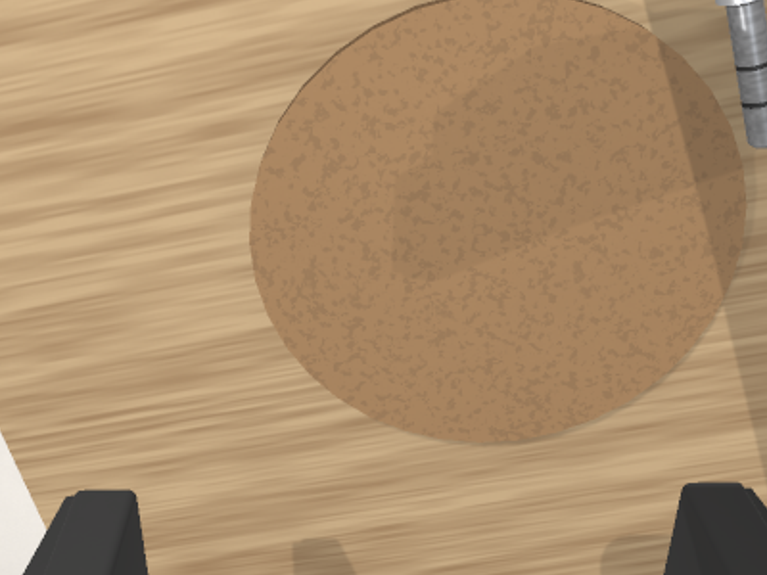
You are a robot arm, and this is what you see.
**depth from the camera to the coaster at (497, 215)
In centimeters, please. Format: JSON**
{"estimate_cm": 17.8}

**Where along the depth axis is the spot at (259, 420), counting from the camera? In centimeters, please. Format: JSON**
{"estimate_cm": 20.7}

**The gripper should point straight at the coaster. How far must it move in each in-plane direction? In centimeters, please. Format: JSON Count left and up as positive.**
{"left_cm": -2.2, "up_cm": 2.9}

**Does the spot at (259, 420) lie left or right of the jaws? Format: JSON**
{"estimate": "left"}

